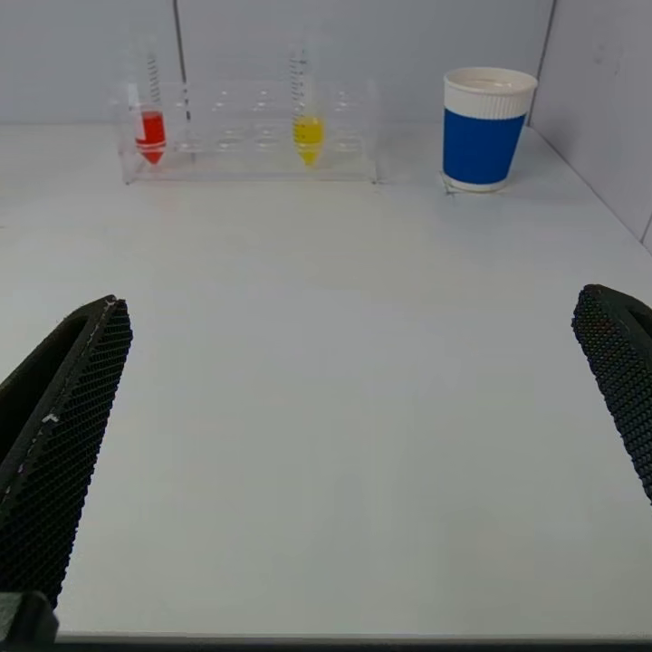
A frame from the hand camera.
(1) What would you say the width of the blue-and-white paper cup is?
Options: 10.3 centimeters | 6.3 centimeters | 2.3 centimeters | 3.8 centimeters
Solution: 6.3 centimeters
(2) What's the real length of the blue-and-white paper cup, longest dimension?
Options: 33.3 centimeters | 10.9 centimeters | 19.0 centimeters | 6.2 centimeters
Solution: 10.9 centimeters
